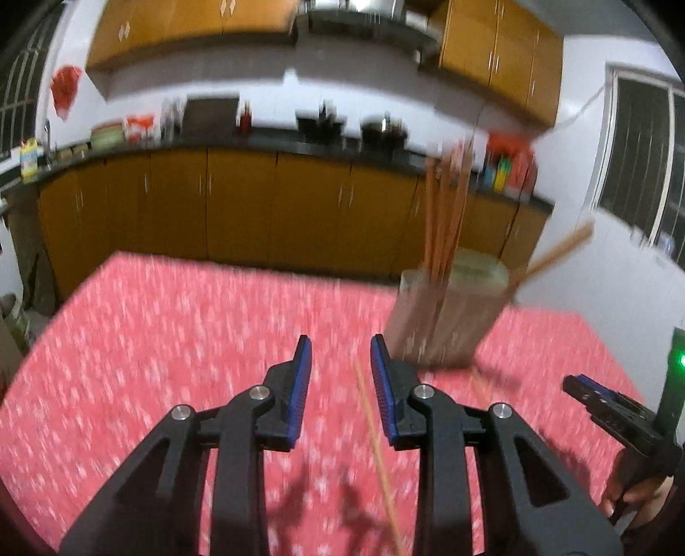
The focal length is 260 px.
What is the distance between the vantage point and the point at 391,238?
1506 millimetres

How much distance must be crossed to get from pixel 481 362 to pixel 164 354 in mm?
441

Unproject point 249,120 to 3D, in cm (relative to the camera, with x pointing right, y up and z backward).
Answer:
(-62.1, 107.0, -146.1)

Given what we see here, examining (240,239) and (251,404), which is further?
(240,239)

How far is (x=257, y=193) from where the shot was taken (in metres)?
1.27

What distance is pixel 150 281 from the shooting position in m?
0.35

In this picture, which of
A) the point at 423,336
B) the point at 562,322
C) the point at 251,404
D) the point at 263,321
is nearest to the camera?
the point at 251,404

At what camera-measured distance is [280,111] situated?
1504 mm

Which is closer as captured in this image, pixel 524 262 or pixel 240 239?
pixel 240 239

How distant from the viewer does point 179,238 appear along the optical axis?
133.8 cm

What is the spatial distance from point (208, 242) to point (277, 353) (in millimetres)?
1322

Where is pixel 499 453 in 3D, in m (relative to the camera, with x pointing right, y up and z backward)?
(0.043, -0.047, -0.050)

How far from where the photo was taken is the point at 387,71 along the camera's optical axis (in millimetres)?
1405

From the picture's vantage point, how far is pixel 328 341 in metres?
0.34

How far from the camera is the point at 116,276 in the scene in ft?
1.10

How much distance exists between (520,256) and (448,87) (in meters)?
1.41

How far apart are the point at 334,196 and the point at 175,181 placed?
888 mm
